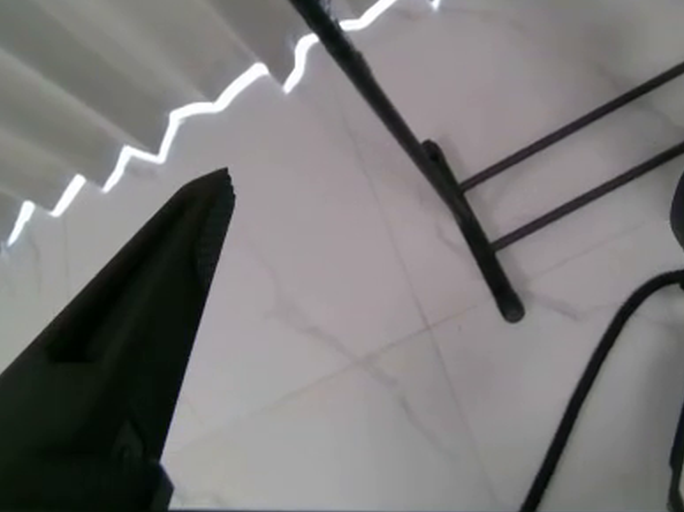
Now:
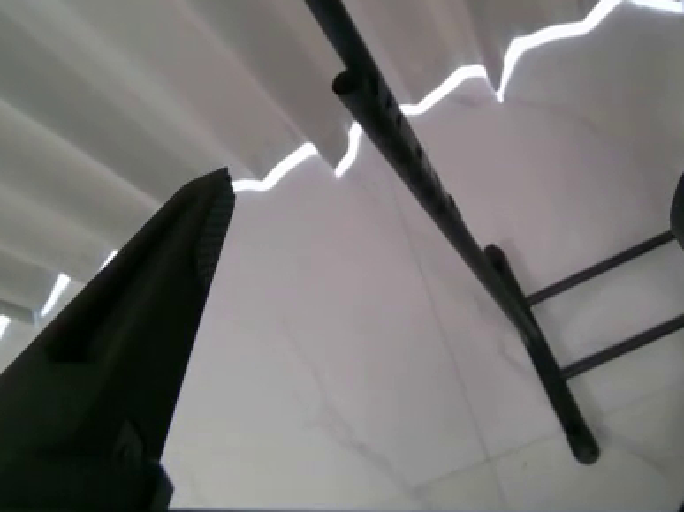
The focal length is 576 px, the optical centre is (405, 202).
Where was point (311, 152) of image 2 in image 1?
[262, 72]
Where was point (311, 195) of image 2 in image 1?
[262, 112]
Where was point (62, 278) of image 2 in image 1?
[27, 205]
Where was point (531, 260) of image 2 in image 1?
[463, 151]
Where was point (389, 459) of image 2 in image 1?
[340, 336]
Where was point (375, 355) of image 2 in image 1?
[325, 249]
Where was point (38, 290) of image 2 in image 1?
[3, 218]
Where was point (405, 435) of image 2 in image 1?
[354, 314]
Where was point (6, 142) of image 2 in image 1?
out of view
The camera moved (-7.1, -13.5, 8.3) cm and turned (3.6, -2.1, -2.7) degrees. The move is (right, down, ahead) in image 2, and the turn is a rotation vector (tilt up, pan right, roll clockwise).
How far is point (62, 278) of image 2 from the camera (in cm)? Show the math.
In image 1: (27, 205)
Lens distortion: small
Corrected for the turn = (27, 205) rotated by (-3.6, 2.1, 2.7) degrees = (55, 224)
Shift in y = 224 - 278 = -54 px
Pixels from centre = 224 - 202 = 22 px
Depth = (focal length × move down - pixels from centre × move ahead) / shift = (576 × (-13.5) - 22 × 8.3) / (-54) = (-7776 - 182.6) / (-54) = -7958.6 / (-54) = 147.4 cm
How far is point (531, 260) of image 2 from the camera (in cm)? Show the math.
In image 1: (463, 151)
Lens distortion: small
Corrected for the turn = (463, 151) rotated by (-3.6, 2.1, 2.7) degrees = (486, 190)
Shift in y = 190 - 260 = -70 px
Pixels from centre = 190 - 202 = -12 px
Depth = (focal length × move down - pixels from centre × move ahead) / shift = (576 × (-13.5) - (-12) × 8.3) / (-70) = (-7776 - (-99.6)) / (-70) = -7676.4 / (-70) = 109.7 cm
